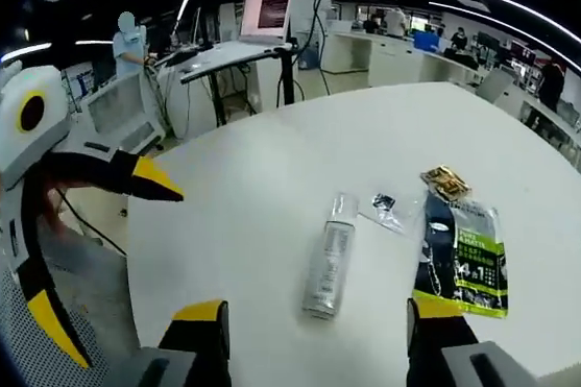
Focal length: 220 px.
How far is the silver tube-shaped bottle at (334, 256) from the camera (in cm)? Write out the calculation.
Physical size ~ 2.5 cm
Edge pixels: (319, 253), (349, 259)
Size in pixels = sqrt((349 - 319)**2 + (259 - 253)**2) = 31 px
Depth = focal length * physical size / size in pixels = 220 * 2.5 / 31 = 17.7 cm
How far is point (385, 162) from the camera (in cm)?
31.4
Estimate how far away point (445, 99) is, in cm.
56.2
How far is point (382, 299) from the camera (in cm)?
17.8
